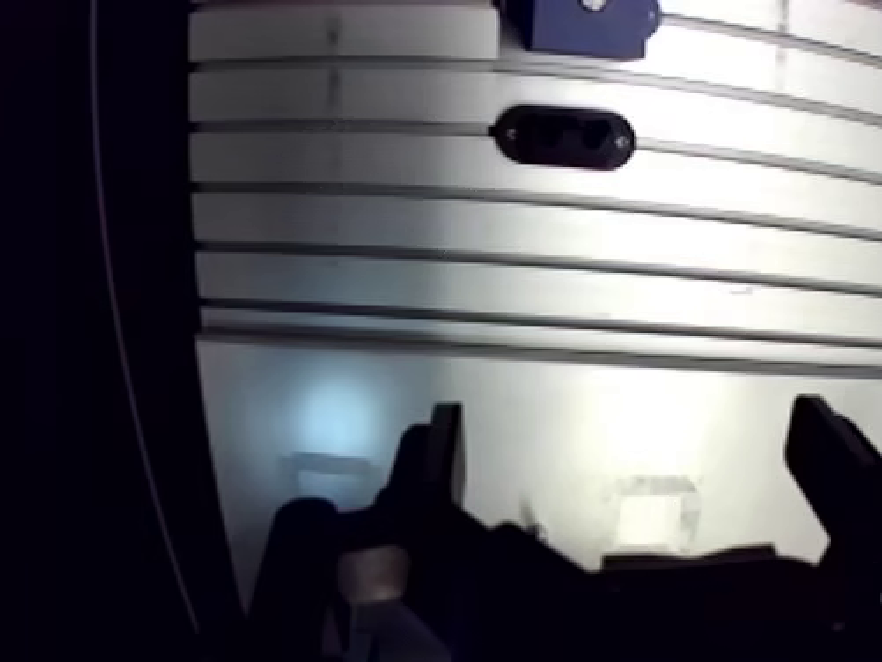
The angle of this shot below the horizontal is 70°.
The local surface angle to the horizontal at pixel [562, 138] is 6°.
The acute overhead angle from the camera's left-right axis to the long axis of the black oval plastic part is 2°.
